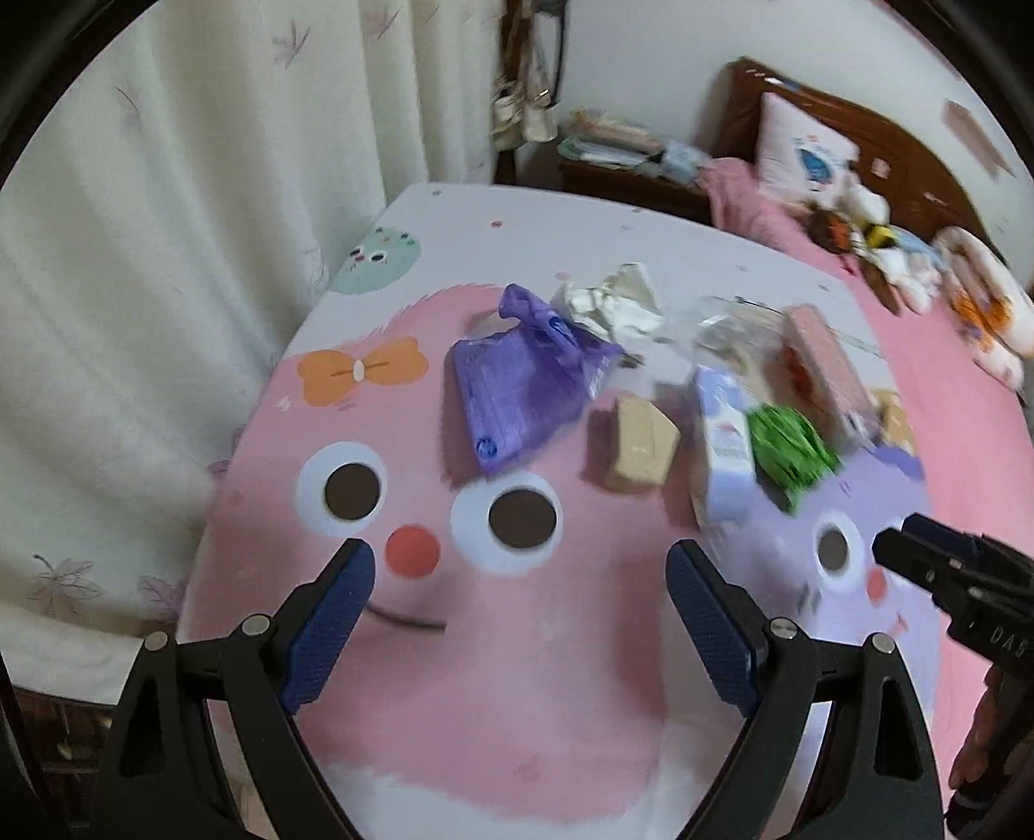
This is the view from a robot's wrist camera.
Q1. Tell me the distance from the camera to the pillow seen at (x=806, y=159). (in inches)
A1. 28.2

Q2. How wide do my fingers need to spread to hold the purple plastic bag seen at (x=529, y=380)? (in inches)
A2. 3.7

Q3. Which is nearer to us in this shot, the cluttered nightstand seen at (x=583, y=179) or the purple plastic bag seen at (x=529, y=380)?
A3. purple plastic bag

